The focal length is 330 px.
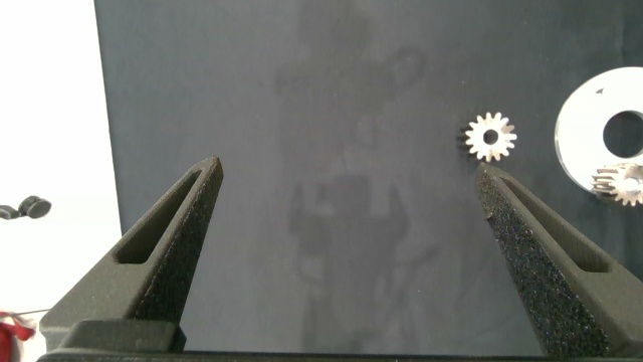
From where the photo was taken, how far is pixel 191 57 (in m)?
0.39

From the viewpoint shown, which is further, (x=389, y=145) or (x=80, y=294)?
(x=389, y=145)

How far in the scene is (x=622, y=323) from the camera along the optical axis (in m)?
0.06

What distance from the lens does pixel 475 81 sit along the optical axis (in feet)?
1.19

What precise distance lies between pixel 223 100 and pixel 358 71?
0.16 metres

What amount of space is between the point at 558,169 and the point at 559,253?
0.35 m

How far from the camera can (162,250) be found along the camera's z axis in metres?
0.08

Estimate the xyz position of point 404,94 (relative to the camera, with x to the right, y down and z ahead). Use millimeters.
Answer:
(94, -98, 368)

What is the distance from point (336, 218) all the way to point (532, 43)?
292 millimetres

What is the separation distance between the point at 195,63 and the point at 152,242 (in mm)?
351

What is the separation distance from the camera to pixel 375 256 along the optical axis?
1.250 ft

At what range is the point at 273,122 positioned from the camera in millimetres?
382

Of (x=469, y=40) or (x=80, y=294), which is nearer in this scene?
(x=80, y=294)

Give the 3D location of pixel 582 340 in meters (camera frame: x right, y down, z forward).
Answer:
(0.057, 0.035, 0.071)

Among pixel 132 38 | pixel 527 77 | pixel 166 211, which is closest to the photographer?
pixel 166 211

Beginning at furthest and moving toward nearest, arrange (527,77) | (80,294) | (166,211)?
(527,77) > (166,211) > (80,294)

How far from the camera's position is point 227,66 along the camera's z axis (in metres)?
0.38

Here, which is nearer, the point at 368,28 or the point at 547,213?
the point at 547,213

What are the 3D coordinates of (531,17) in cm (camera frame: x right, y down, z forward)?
(23.1, -17.8, 35.3)

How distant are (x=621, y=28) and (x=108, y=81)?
584 millimetres

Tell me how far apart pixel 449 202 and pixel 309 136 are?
0.18 meters

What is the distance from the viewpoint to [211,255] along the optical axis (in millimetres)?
397

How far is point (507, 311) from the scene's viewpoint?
1.218ft
